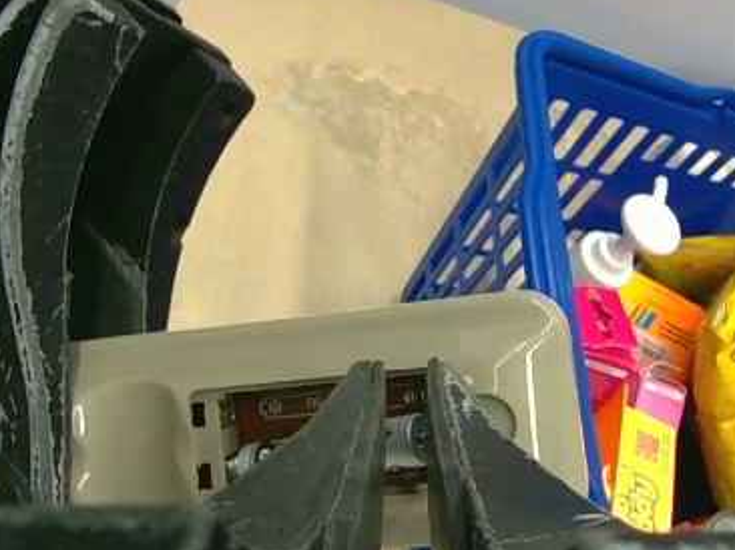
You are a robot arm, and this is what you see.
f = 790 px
[request] how far away is pixel (187, 77) from the camera in this shot
a: 58.7 cm
b: 28.0 cm
c: 19.4 cm
d: 40.6 cm
[reply] c
[request] Tell me the distance from the camera to pixel (472, 91).
a: 62.8 cm
b: 10.5 cm
c: 19.0 cm
d: 34.6 cm
[reply] a
[request] Estimate the camera's range to pixel (175, 163).
a: 19.5 cm
b: 12.4 cm
[reply] a
[request] Where along the depth axis is pixel (103, 344), counting from the camera?
a: 5.4 cm
b: 17.2 cm
c: 9.7 cm
d: 30.5 cm
[reply] b
[request] Pixel (402, 358) and pixel (252, 159): how much farther off is the second one?
a: 53.2 cm
b: 114.4 cm
c: 78.0 cm
d: 36.2 cm
[reply] d
[request] What depth would a depth sensor at the camera report for pixel (35, 298)?
a: 16.0 cm
b: 8.8 cm
[reply] a
